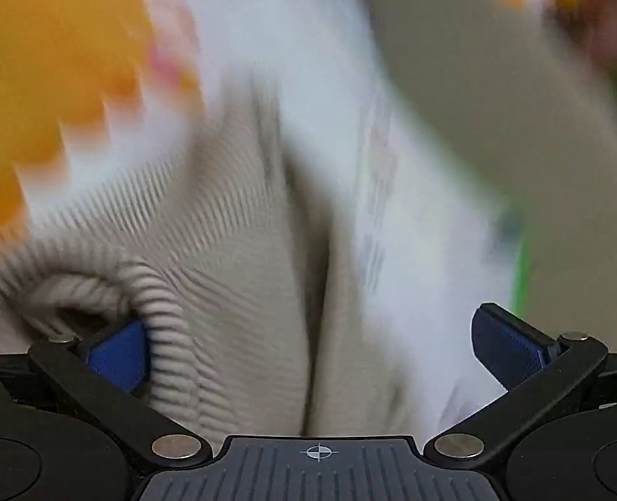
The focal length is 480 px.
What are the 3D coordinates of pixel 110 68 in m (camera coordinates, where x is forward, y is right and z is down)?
(0.243, -0.114, -0.101)

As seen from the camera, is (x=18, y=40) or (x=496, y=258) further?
(x=496, y=258)

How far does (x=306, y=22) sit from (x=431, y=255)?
1.128 feet

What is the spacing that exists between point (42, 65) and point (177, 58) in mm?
118

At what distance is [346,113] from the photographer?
53.4 centimetres

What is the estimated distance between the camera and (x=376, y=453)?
0.063m

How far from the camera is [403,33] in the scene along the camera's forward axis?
1.021 meters

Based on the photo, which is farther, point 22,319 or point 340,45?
point 340,45

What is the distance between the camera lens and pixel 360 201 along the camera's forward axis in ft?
1.474

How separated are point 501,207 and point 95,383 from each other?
65.6cm

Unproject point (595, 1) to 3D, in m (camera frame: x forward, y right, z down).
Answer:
(0.867, 0.681, -0.565)

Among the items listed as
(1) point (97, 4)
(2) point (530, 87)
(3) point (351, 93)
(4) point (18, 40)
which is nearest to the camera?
(4) point (18, 40)

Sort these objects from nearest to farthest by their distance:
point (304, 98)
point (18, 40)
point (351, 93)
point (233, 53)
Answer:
point (18, 40), point (233, 53), point (304, 98), point (351, 93)

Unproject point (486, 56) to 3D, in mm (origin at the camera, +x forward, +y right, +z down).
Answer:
(822, 344, -366)

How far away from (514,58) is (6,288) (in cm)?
88.1

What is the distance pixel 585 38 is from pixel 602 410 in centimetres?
123.2

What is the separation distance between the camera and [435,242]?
575 millimetres

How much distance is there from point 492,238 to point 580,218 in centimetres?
12.7

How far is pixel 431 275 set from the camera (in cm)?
51.0

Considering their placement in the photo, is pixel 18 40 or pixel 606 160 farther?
pixel 606 160

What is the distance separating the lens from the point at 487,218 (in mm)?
637

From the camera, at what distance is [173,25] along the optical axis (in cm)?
31.6

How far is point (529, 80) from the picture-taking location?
2.408ft
